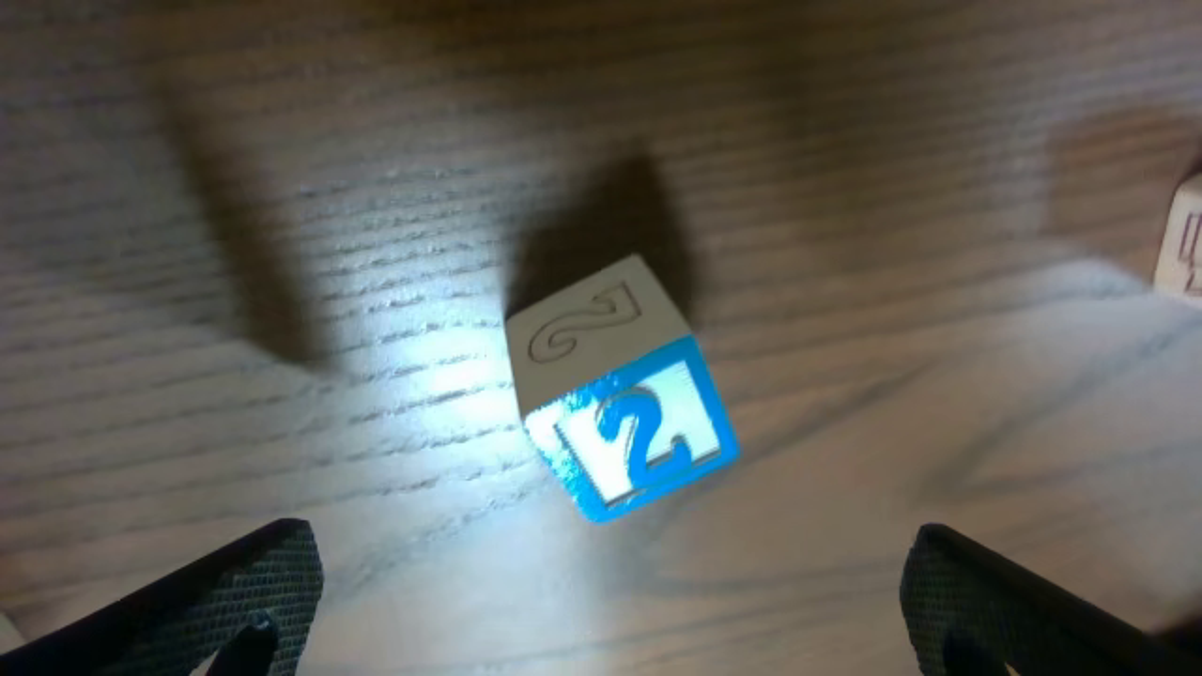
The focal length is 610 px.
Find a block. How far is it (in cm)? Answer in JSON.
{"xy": [620, 404], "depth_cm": 9.4}
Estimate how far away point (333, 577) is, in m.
0.142
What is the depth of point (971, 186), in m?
0.126
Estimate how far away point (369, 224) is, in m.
0.103
